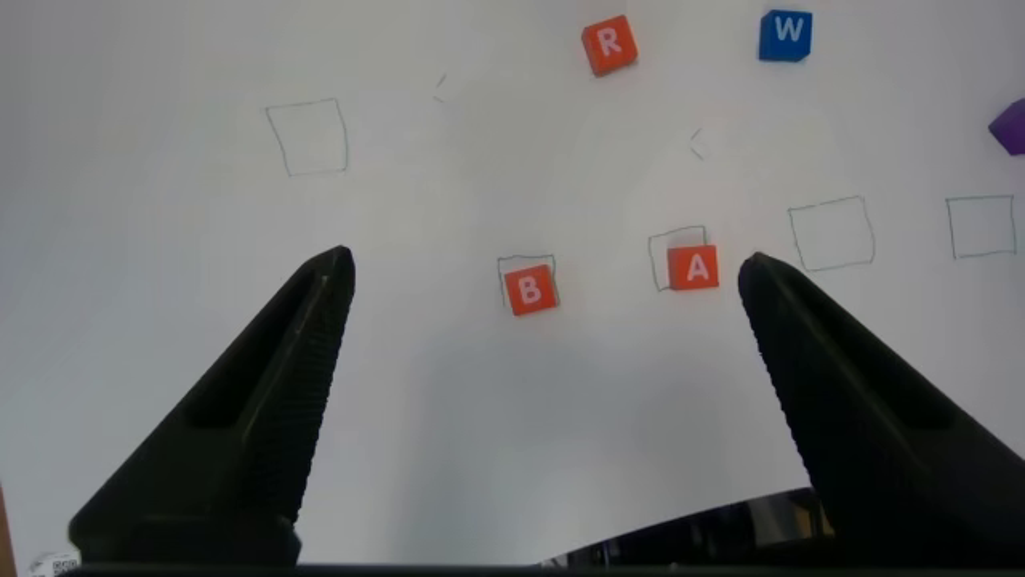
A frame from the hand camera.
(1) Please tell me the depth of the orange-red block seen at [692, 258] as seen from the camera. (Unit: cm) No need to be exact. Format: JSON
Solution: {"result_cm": 36}
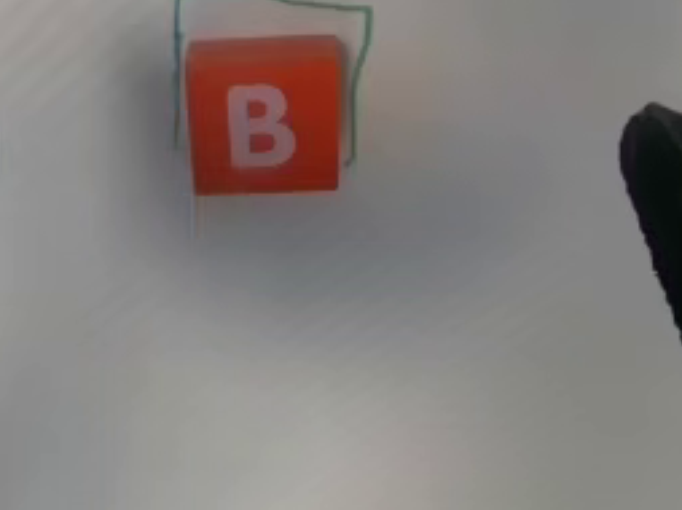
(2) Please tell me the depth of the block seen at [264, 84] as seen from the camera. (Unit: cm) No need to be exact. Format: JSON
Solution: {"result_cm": 17}
